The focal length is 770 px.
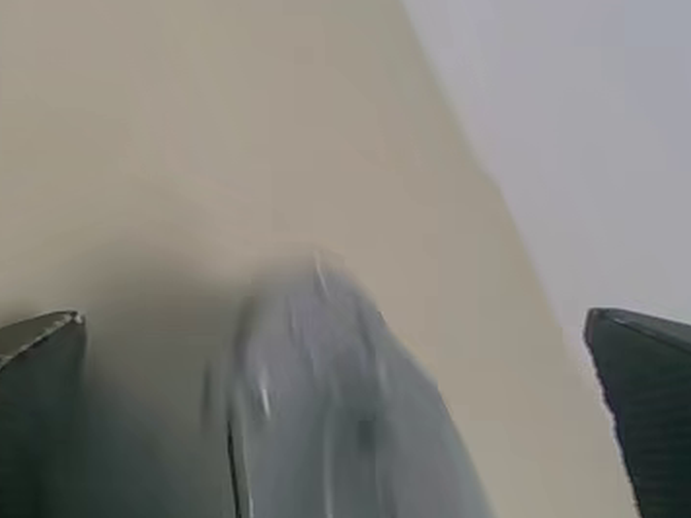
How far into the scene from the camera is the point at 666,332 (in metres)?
0.092

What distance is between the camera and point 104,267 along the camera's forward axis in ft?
0.358

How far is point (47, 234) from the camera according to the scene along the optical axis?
0.342 ft

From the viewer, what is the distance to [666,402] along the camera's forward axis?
8.6cm

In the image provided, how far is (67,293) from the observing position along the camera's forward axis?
103mm

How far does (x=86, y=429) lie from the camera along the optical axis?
0.306 feet

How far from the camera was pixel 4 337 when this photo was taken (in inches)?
3.24
